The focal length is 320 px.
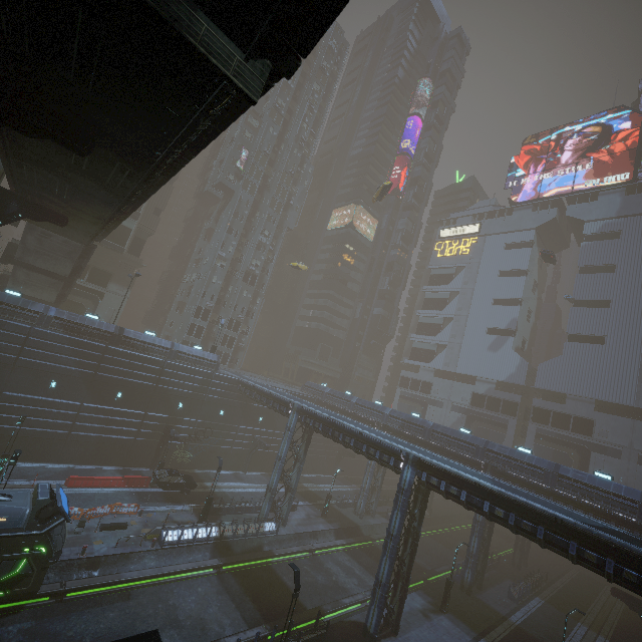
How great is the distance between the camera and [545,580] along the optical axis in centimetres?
3809

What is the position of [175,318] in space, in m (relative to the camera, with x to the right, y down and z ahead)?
(-27.44, -0.47, 60.34)

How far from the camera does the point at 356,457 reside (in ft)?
194

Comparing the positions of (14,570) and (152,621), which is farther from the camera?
(152,621)

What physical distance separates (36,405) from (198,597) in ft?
73.5

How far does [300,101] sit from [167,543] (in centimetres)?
7358

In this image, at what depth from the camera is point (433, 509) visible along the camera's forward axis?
5406 cm

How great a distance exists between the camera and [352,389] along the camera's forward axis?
7494 centimetres

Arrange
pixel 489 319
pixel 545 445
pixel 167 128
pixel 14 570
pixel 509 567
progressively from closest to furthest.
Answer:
pixel 167 128 < pixel 14 570 < pixel 509 567 < pixel 545 445 < pixel 489 319

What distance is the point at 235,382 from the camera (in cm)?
4238

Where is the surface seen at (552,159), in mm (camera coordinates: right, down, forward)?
(46010, -32037, 63875)

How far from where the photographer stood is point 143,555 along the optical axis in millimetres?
22641

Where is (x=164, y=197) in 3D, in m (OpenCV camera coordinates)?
(-26.03, -20.54, 53.22)

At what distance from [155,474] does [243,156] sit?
170 feet

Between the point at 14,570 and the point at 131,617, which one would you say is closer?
the point at 14,570

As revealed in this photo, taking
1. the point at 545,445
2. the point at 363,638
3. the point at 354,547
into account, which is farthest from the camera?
the point at 545,445

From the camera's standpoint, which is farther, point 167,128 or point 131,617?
point 131,617

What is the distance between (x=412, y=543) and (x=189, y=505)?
19.7 m

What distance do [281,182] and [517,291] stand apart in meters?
49.2

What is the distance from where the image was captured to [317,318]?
72625 millimetres

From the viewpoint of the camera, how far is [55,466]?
99.3ft

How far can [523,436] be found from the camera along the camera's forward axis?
186ft

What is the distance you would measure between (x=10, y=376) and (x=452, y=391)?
6383 cm
